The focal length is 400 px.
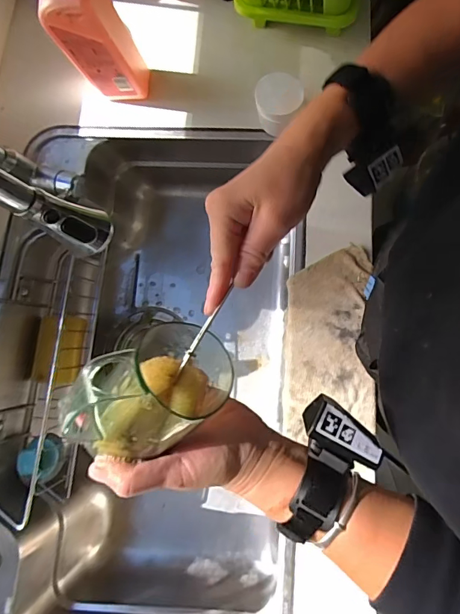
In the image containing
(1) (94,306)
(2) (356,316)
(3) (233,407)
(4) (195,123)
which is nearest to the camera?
(3) (233,407)

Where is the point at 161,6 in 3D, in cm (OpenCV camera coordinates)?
(-13.2, -58.2, 71.9)

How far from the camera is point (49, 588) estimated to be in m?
0.761

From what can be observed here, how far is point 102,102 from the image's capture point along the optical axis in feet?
2.354

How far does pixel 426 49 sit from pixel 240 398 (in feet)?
2.330

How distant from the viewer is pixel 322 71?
67.7 centimetres

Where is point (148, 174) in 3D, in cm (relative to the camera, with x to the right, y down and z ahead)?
(-16.3, -28.6, 84.3)

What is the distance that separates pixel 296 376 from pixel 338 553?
1.044ft

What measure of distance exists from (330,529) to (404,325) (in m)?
0.165

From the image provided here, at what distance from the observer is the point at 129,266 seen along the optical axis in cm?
93.5

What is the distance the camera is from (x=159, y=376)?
30.5 cm

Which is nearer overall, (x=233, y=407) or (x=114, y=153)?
(x=233, y=407)

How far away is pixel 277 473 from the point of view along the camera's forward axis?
0.337 m

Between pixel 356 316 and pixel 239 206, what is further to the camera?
pixel 356 316

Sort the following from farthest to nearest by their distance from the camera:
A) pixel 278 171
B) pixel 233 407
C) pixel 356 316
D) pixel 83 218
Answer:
pixel 356 316 > pixel 83 218 > pixel 233 407 > pixel 278 171

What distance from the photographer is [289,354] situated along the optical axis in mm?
641

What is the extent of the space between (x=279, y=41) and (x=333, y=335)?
1.742 ft

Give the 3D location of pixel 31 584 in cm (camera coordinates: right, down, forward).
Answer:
(-28.2, 40.1, 74.1)

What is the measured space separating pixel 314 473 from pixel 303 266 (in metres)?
0.363

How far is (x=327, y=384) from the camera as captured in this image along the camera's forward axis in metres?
0.621

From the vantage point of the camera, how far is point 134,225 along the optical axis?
93.9 cm

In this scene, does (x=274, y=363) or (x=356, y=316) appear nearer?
(x=356, y=316)

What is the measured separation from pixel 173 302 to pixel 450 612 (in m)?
0.713
